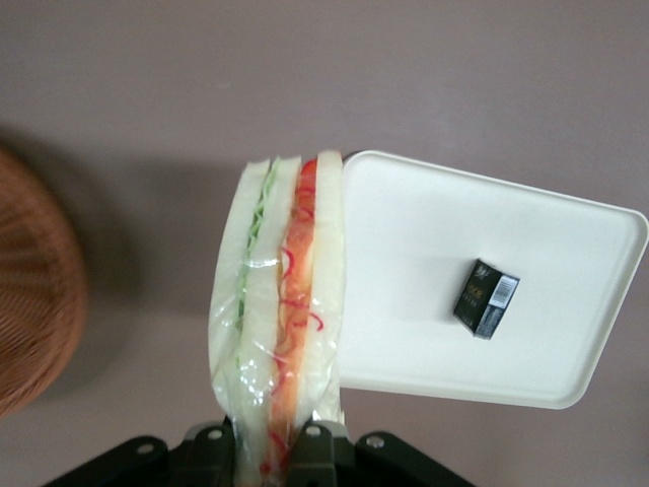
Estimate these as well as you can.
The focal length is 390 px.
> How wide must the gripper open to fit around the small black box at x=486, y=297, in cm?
about 5.2 cm
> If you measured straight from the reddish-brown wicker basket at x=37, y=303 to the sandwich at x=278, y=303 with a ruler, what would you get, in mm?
about 346 mm
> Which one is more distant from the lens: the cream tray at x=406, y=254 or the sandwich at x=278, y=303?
the cream tray
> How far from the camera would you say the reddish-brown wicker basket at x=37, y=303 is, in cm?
about 36.5 cm
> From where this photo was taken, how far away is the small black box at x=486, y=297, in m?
about 0.406 m
